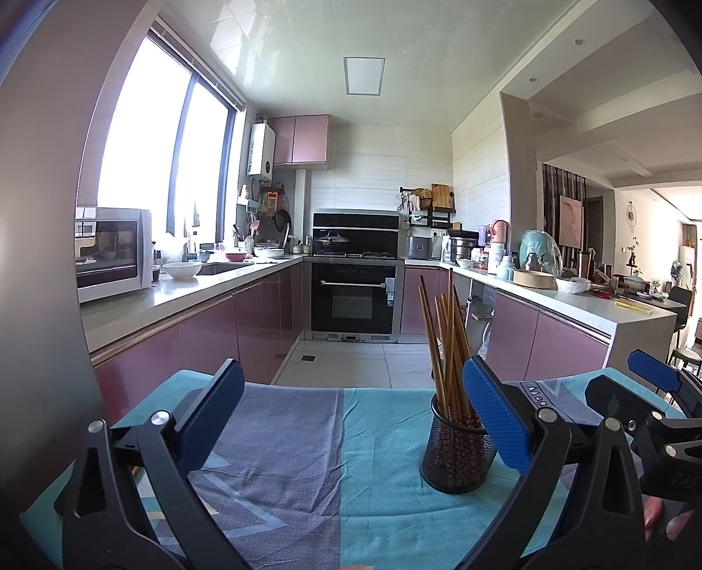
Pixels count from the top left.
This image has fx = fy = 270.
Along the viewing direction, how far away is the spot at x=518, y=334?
3.5 ft
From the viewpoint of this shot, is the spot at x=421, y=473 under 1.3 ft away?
Yes
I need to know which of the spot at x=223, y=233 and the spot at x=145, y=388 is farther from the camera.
The spot at x=223, y=233
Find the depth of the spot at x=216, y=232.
6.9 ft
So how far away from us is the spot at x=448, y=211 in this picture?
9.1 ft
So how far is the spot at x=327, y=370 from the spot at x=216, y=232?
4.9 ft
